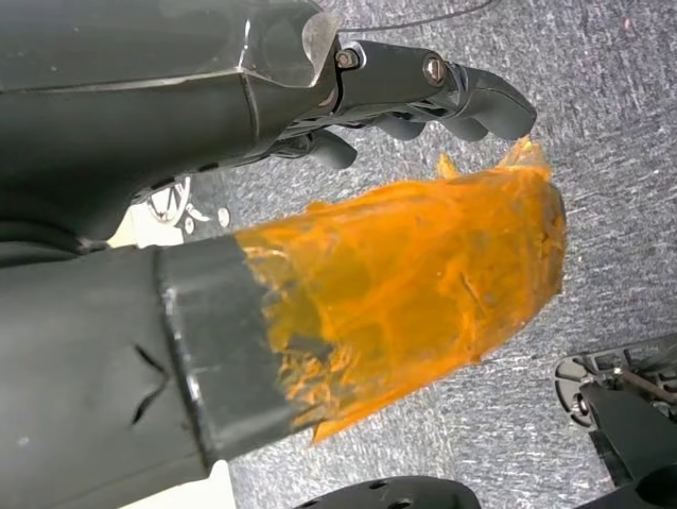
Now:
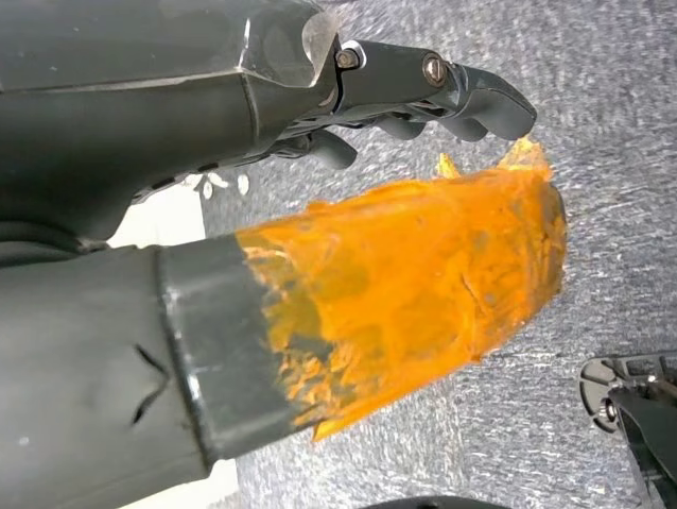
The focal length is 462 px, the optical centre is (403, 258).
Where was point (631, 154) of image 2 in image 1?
[581, 163]
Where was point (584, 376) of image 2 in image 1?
[558, 375]
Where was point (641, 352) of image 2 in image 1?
[608, 347]
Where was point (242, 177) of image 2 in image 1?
[222, 210]
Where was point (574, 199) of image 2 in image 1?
hidden
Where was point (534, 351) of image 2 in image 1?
[511, 355]
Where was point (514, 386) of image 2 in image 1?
[495, 391]
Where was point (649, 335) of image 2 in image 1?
[614, 330]
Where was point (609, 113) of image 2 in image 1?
[558, 126]
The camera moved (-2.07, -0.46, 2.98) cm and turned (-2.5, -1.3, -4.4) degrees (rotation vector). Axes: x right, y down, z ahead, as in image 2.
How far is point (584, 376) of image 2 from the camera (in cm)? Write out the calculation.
In image 1: (558, 375)
Lens distortion: small
Corrected for the turn = (558, 375) rotated by (2.5, 1.3, 4.4) degrees = (559, 366)
Shift in x = 559 - 584 = -25 px
Pixels from centre = 559 - 403 = 156 px
Depth = (focal length * move right - pixels from centre * move ahead) / shift = (462 * (-2.07) - 156 * 2.98) / (-25) = (-956.34 - 464.88) / (-25) = -1421.22 / (-25) = 56.8 cm
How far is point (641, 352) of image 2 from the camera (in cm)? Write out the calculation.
In image 1: (608, 347)
Lens distortion: small
Corrected for the turn = (608, 347) rotated by (2.5, 1.3, 4.4) degrees = (612, 343)
Shift in x = 612 - 641 = -29 px
Pixels from centre = 612 - 403 = 209 px
Depth = (focal length * move right - pixels from centre * move ahead) / shift = (462 * (-2.07) - 209 * 2.98) / (-29) = (-956.34 - 622.82) / (-29) = -1579.16 / (-29) = 54.5 cm
